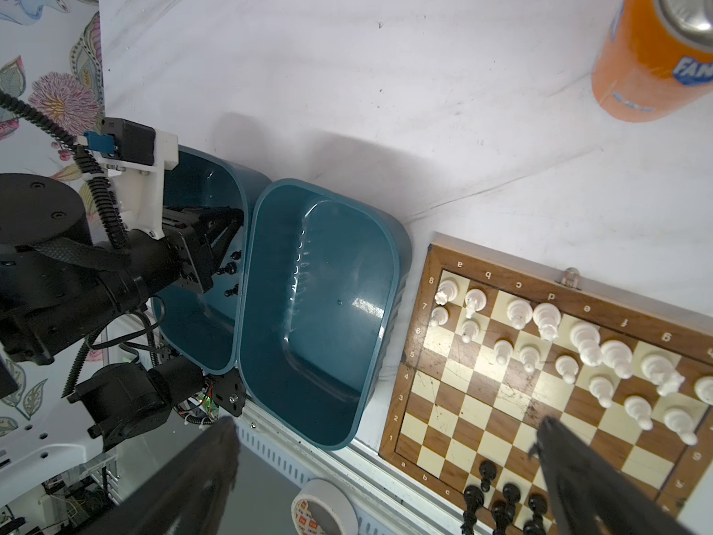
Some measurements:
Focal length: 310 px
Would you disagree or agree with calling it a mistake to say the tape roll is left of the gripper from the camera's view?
Disagree.
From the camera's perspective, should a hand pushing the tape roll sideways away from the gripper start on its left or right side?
Right.
